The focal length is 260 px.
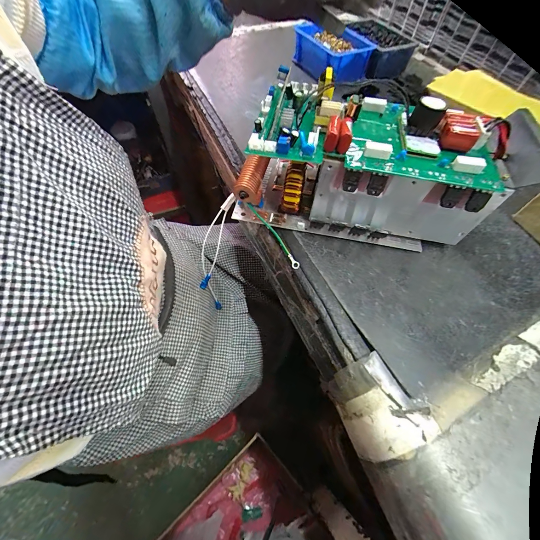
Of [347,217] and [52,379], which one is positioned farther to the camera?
[347,217]

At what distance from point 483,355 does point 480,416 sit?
5.6 cm

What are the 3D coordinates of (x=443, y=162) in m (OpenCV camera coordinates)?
(0.156, -0.097, 0.234)

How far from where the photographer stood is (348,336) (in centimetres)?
24.8

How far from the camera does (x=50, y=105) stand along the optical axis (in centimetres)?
17.0

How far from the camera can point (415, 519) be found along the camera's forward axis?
0.194m

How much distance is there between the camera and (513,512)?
18.0cm

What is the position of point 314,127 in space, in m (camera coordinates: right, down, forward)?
(0.041, -0.129, 0.236)

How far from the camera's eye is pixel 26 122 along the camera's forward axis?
157 millimetres

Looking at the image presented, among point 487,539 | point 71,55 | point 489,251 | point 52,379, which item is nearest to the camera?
point 52,379

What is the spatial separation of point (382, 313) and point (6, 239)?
290mm

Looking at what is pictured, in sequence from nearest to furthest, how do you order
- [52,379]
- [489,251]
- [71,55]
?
[52,379]
[71,55]
[489,251]

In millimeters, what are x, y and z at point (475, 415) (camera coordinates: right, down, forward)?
(168, 119, 213)

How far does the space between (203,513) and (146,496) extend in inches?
7.29

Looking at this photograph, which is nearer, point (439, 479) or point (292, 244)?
point (439, 479)

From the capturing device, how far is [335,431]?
2.496 ft

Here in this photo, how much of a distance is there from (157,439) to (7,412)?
239mm

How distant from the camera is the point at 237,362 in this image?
1.309 ft

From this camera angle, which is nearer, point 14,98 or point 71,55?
point 14,98

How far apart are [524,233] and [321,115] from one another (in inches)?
12.09

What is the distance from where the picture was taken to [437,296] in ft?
0.900

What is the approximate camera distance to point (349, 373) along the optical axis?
9.20 inches

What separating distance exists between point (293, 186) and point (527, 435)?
293mm
